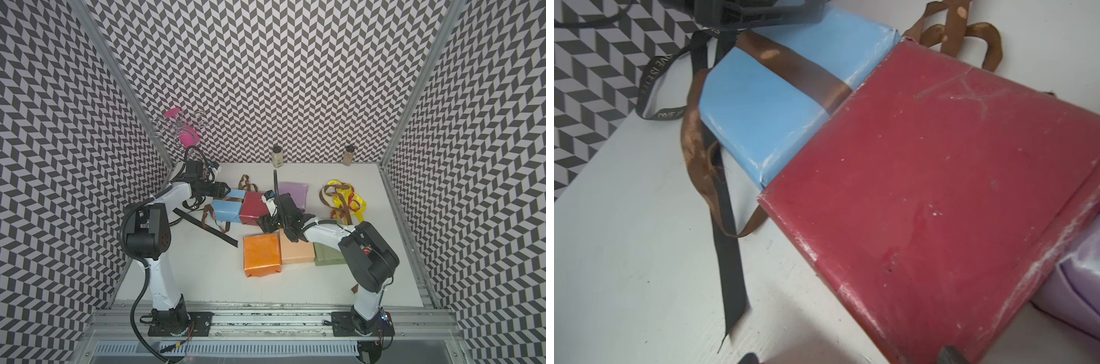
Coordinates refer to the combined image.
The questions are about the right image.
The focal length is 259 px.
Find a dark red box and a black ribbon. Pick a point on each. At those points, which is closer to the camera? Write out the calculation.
Dark red box: pixel (945, 198), depth ≈ 12.3 cm
Black ribbon: pixel (728, 254), depth ≈ 25.1 cm
Comparison: 12.3 < 25.1
Closer to the camera: dark red box
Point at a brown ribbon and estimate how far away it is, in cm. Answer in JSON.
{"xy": [796, 72], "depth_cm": 18.8}
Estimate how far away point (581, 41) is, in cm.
37.8
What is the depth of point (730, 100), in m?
0.201
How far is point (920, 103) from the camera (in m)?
0.148
